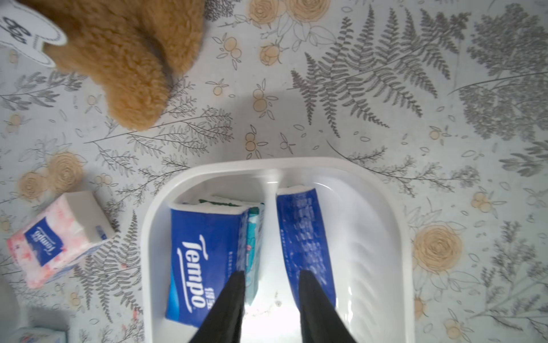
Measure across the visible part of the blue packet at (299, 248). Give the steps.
Real span ~ 3.0 cm
Edges: (283, 251), (327, 244)
Span in the image = sqrt((327 - 283)**2 + (251 - 244)**2) = 45 px
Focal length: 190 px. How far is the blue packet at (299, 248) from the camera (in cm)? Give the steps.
Depth = focal length * real span / span in the image = 190 * 3.0 / 45 = 12.7 cm
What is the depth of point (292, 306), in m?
0.176
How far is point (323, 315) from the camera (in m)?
0.066
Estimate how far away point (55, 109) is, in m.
0.197
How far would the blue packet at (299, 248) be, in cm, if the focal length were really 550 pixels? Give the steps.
Depth = focal length * real span / span in the image = 550 * 3.0 / 45 = 36.7 cm
